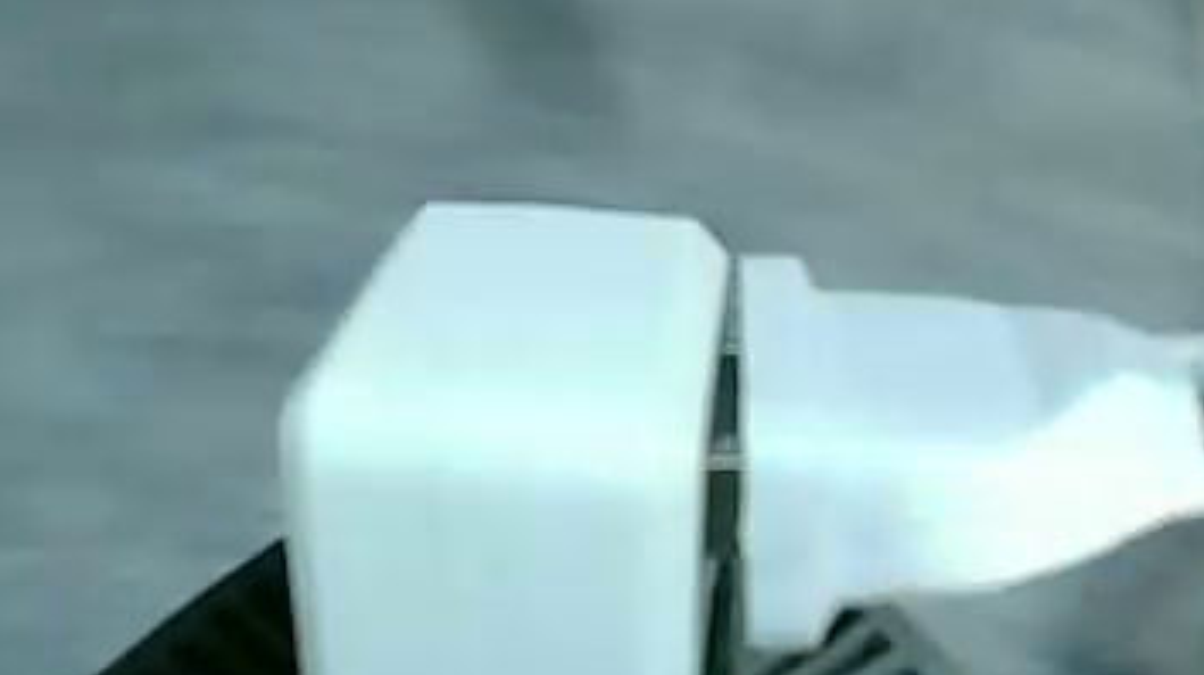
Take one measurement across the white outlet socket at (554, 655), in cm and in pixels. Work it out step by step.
Actual size ≈ 2.4 cm
Edges: (299, 641), (701, 664)
Size in the image = sqrt((701 - 299)^2 + (664 - 641)^2) = 403 px
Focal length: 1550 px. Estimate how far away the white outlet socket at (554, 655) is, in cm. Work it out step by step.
Distance from the camera = focal length * actual size / size in the image = 1550 * 2.4 / 403 = 9.2 cm
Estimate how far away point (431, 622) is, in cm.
9.2
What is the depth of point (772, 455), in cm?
9.7
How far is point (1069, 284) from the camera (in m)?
0.194
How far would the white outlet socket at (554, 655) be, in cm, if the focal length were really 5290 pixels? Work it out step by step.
Distance from the camera = focal length * actual size / size in the image = 5290 * 2.4 / 403 = 31.5 cm
